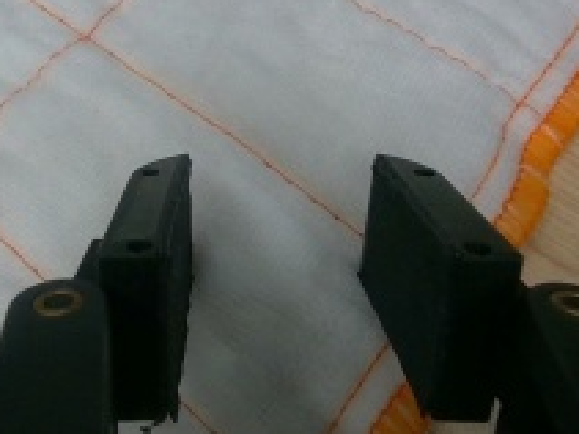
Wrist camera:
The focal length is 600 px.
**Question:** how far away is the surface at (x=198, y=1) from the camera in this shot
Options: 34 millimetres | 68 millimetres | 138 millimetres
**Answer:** 138 millimetres

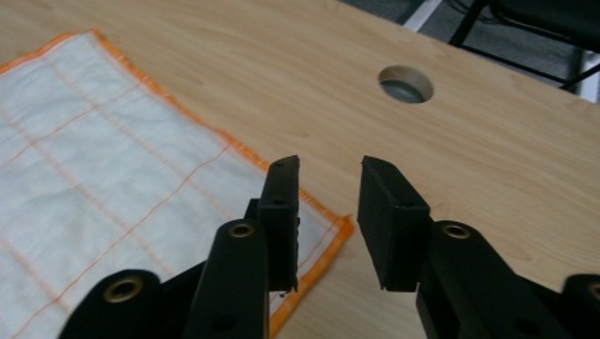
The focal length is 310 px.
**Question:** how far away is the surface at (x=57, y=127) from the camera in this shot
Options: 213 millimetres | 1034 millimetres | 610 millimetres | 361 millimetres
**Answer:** 213 millimetres

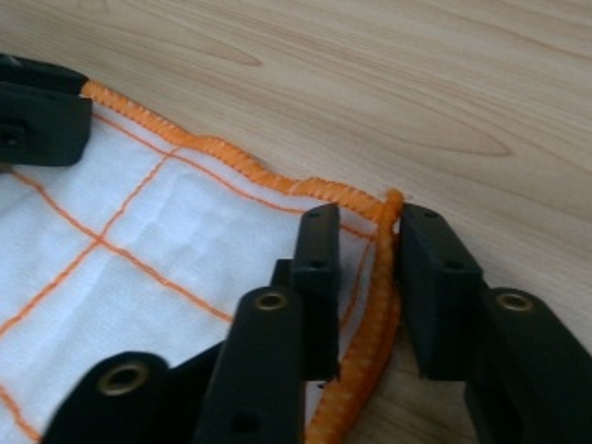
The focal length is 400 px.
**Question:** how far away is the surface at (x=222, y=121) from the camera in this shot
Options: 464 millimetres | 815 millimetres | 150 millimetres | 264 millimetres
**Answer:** 150 millimetres

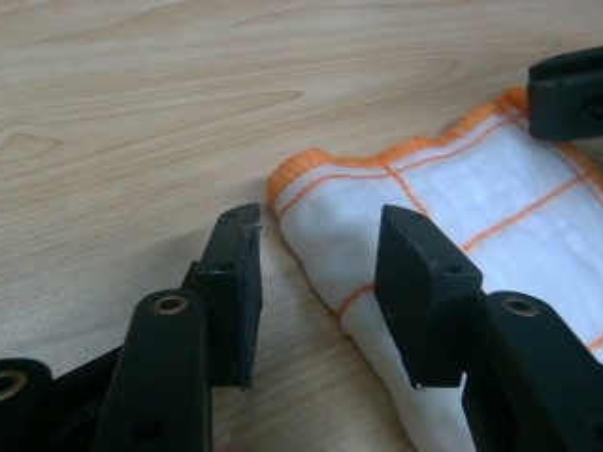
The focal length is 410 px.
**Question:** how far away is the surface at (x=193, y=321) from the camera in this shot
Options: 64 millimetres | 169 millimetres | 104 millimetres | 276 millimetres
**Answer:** 64 millimetres

